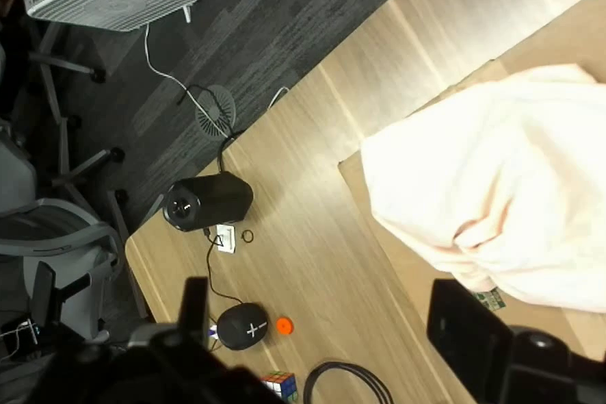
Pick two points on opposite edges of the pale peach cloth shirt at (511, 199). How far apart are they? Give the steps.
Real size ≈ 22.2 cm
Edge pixels: (511, 74), (511, 296)
Apparent size = 296 - 74 = 222 px
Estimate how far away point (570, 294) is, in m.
0.476
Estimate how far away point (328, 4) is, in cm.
167.7
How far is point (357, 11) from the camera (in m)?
1.618
